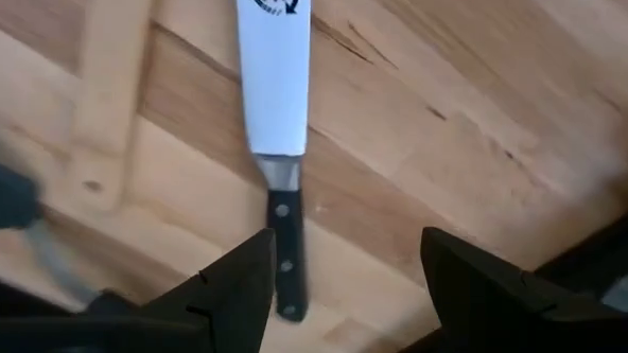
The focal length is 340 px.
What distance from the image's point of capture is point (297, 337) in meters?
0.231

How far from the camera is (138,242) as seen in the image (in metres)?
0.199

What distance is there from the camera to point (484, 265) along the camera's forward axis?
0.246ft

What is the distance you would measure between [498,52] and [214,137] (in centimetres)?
12.1

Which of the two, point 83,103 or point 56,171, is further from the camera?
point 56,171

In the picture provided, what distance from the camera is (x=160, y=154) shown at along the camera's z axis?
16.4cm

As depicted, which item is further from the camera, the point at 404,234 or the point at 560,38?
the point at 404,234

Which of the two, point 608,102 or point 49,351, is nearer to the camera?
point 49,351

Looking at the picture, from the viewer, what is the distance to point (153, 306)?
0.193ft

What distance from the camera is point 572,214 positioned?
15.8 centimetres

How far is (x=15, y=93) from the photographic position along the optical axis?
157 mm

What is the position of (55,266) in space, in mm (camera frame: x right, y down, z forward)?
(-166, 58, 220)

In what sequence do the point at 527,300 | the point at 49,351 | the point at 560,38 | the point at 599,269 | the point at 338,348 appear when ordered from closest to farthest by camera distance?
the point at 49,351
the point at 527,300
the point at 560,38
the point at 599,269
the point at 338,348

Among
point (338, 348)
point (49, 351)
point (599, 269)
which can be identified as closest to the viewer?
point (49, 351)

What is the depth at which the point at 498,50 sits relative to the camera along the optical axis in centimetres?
12.5

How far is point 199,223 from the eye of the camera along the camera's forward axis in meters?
0.185

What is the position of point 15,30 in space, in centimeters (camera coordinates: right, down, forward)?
(-12.1, -5.9, 14.1)

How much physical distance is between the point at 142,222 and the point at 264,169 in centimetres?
8.5

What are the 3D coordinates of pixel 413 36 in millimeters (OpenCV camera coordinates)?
(37, -52, 126)

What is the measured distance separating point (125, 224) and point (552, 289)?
198mm

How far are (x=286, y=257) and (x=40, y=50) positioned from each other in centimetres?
14.2

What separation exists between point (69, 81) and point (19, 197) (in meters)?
0.078

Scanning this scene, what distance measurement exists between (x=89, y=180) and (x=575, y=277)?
242mm
